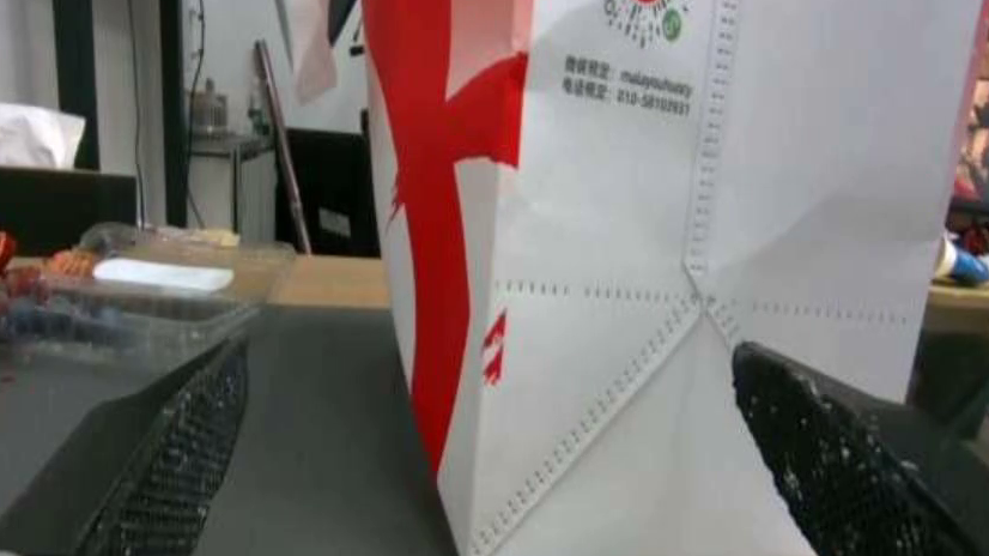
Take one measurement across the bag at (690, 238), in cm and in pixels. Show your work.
Physical span ≈ 24.9 cm
Endpoints: (381, 238), (940, 238)
Apparent span = 940 - 381 = 559 px
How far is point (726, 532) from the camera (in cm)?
24.9
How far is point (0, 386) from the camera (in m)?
0.368
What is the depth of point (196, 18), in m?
2.360
